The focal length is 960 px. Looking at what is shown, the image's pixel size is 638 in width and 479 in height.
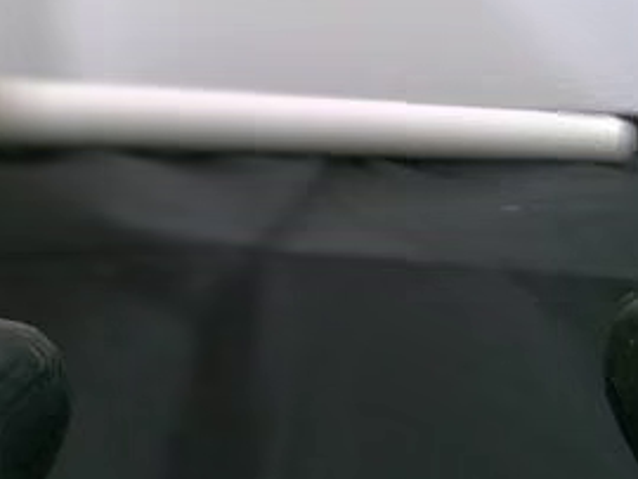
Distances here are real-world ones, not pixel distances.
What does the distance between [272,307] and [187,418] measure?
77 millimetres

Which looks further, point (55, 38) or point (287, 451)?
point (55, 38)

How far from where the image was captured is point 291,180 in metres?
0.490

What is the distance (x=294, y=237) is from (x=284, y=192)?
7.1 centimetres

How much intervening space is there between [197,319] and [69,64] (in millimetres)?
371

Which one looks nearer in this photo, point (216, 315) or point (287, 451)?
point (287, 451)

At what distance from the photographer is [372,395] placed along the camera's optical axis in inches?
11.06

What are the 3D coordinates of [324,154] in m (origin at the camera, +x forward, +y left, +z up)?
(0.544, -0.003, 0.048)

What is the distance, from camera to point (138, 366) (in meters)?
0.291

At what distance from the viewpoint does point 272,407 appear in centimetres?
27.3

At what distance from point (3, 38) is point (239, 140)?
0.191 metres

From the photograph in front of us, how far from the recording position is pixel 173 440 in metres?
0.255

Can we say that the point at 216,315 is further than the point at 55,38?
No

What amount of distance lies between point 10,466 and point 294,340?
0.754ft

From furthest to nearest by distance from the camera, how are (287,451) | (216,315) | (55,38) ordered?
(55,38), (216,315), (287,451)

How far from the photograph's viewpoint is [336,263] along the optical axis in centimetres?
37.8

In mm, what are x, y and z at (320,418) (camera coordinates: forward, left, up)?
(267, 0, -50)

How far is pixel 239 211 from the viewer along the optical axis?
1.437 ft

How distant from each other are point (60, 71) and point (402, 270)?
0.360m

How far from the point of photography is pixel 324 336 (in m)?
0.315

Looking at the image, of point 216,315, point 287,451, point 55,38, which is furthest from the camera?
point 55,38

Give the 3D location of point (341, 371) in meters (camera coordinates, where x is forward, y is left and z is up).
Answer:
(0.294, -0.007, -0.040)

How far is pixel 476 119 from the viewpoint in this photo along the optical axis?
1.801ft
